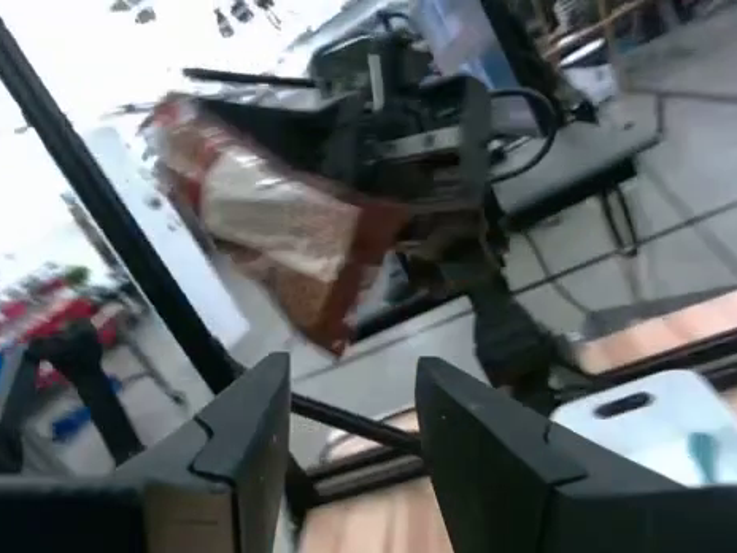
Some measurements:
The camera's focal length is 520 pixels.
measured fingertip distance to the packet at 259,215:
100 millimeters.
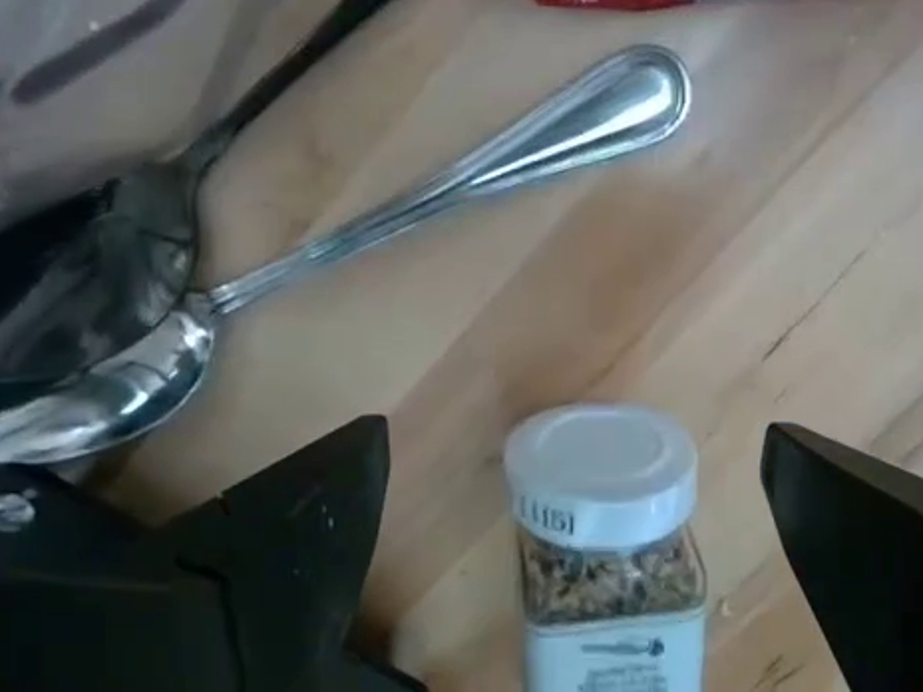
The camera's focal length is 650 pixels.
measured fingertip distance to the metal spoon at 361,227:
77 millimeters.
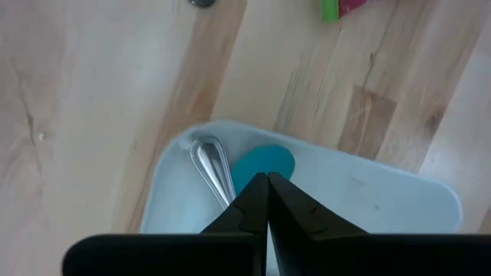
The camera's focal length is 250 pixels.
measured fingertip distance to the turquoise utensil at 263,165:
68 millimeters.
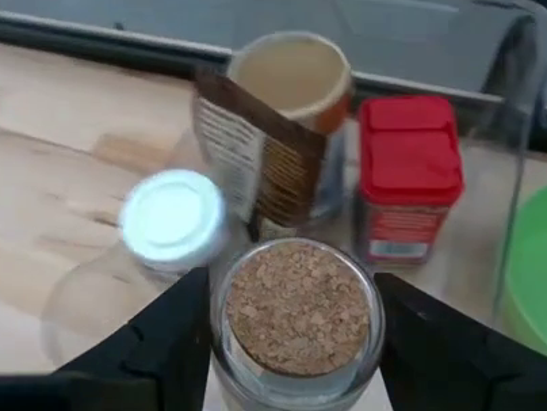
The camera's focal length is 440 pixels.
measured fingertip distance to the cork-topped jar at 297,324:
18 millimeters.
